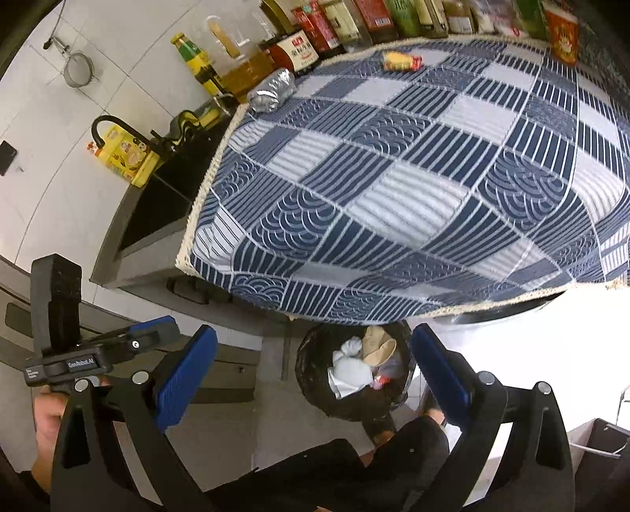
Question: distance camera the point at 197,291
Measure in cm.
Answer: Around 46.8 cm

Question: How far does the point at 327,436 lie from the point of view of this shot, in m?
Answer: Around 0.861 m

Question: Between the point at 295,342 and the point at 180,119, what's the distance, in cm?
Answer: Around 101.1 cm

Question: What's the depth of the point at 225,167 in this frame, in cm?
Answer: Around 34.0 cm

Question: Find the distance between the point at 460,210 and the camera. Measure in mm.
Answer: Around 157 mm

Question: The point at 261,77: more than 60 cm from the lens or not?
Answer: No

